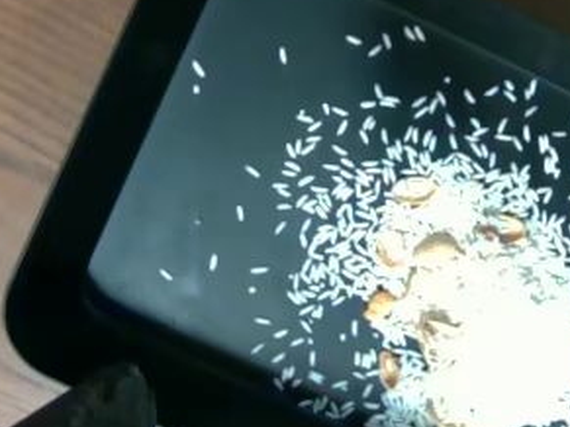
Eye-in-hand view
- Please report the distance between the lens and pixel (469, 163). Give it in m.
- Approximately 0.250 metres.
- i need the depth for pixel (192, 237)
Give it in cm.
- Approximately 26.9 centimetres.
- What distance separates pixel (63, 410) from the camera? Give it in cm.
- Approximately 8.2 centimetres.
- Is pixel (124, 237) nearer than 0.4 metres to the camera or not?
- Yes.
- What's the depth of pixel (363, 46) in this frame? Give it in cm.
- Approximately 25.0 centimetres.
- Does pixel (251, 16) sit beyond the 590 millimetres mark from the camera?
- No.
